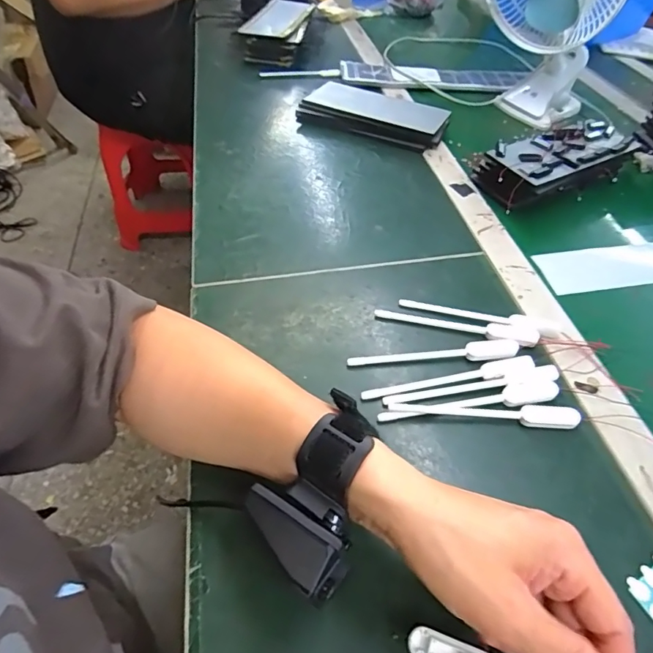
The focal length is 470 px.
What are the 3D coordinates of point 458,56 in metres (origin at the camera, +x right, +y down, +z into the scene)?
(0.277, -0.564, 0.925)

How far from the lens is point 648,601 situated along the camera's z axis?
27.6cm

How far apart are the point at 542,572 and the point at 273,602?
15.4 cm

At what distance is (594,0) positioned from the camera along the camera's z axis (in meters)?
0.548

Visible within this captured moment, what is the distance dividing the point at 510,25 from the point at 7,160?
1.792m

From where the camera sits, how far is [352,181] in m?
0.588

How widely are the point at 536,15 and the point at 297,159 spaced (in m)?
0.389

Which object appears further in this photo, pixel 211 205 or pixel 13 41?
pixel 13 41

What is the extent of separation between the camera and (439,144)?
2.058 ft

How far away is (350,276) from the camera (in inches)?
18.62

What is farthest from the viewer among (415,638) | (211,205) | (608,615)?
(211,205)

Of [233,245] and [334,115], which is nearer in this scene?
[233,245]

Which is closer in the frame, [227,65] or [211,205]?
[211,205]

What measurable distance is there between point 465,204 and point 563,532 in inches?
16.05

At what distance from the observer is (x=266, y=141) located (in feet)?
2.074

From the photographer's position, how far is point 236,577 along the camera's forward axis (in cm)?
29.8

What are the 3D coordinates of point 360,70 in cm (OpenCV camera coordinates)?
(6.0, -42.9, 76.1)

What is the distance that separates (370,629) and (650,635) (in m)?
0.163

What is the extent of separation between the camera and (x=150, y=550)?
0.474 meters

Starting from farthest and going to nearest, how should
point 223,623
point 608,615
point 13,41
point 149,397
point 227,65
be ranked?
1. point 13,41
2. point 227,65
3. point 149,397
4. point 223,623
5. point 608,615

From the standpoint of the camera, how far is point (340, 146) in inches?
25.11

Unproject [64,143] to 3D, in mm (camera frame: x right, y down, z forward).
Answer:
(-1003, -719, 1906)

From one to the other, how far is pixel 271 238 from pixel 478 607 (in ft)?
1.261
